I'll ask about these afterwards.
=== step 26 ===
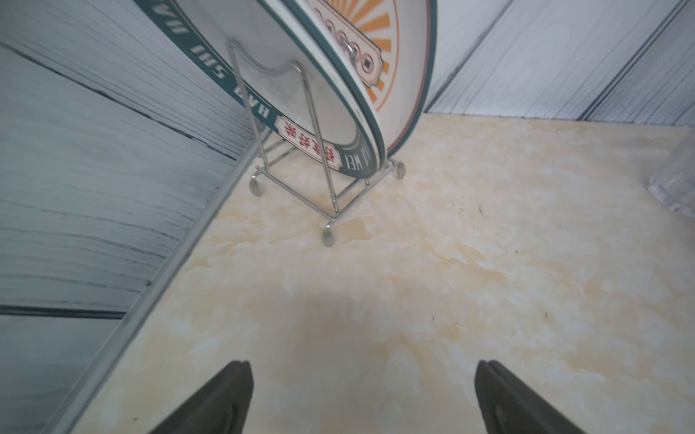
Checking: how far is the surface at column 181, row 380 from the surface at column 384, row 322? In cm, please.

Approx. 14.9 centimetres.

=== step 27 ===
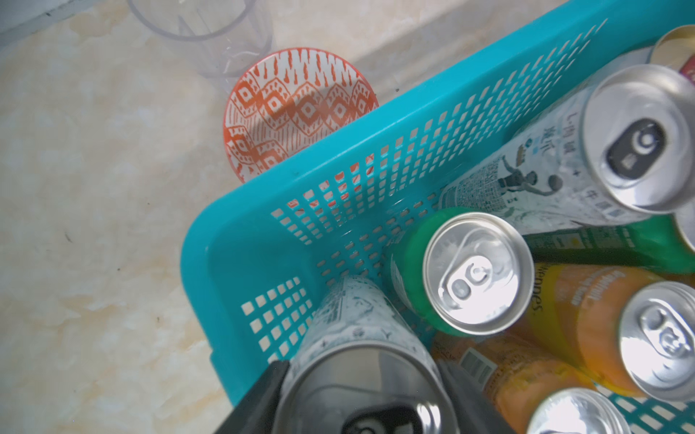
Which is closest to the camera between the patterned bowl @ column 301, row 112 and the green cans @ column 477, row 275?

The green cans.

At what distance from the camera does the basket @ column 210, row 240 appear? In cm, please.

Approx. 12.1 centimetres.

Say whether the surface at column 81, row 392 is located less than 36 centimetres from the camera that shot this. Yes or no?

Yes.

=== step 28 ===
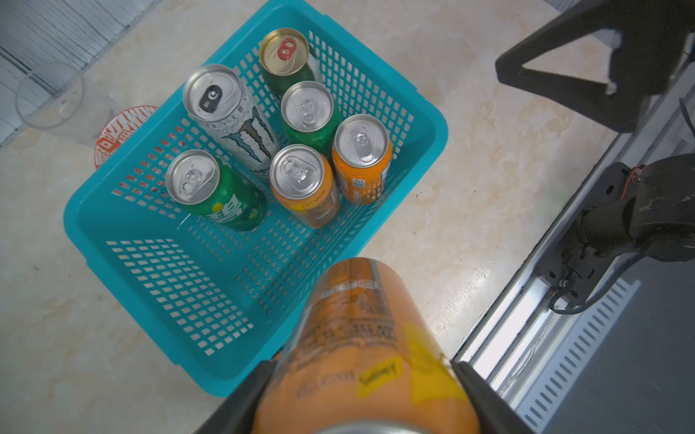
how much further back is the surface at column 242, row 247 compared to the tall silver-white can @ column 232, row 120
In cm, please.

Approx. 12.2 centimetres.

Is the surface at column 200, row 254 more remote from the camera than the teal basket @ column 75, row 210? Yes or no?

Yes.

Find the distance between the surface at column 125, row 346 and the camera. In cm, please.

Approx. 32.7 centimetres.

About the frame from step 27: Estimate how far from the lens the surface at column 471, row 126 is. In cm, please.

Approx. 18.0 centimetres.

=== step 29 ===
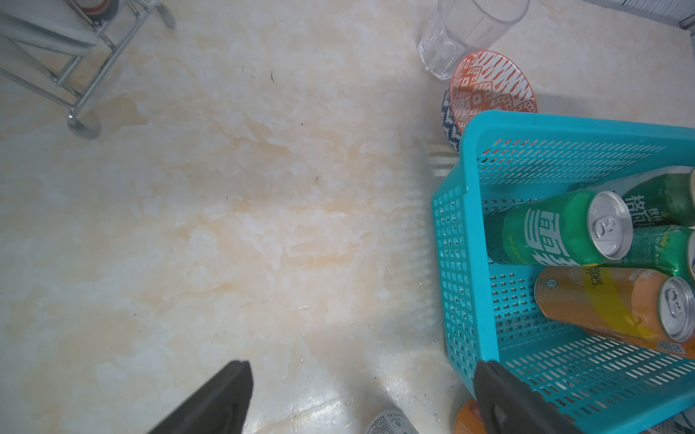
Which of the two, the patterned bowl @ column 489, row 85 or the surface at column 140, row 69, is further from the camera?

The patterned bowl @ column 489, row 85.

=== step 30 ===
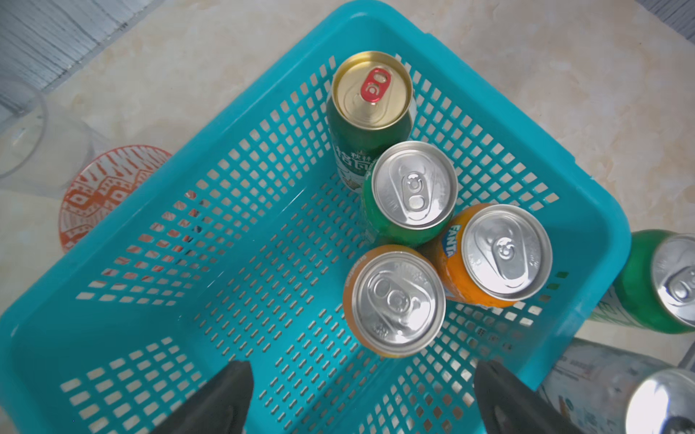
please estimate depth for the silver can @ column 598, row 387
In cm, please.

Approx. 12.2 centimetres.

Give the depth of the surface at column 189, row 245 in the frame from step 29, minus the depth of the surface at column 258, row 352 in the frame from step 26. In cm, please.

3.7 centimetres.

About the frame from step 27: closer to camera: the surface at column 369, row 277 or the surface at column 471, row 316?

The surface at column 471, row 316.

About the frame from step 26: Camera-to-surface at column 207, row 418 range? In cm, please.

Approx. 6.7 centimetres.

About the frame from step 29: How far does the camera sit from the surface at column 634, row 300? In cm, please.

Approx. 22.0 centimetres.

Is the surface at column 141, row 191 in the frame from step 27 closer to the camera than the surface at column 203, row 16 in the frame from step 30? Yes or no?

Yes.

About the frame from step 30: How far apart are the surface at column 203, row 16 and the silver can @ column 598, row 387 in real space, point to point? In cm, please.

Approx. 48.1 centimetres.

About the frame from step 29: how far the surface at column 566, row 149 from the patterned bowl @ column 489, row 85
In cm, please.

Approx. 10.2 centimetres.

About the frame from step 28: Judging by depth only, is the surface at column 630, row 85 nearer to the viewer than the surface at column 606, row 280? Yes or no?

Yes.

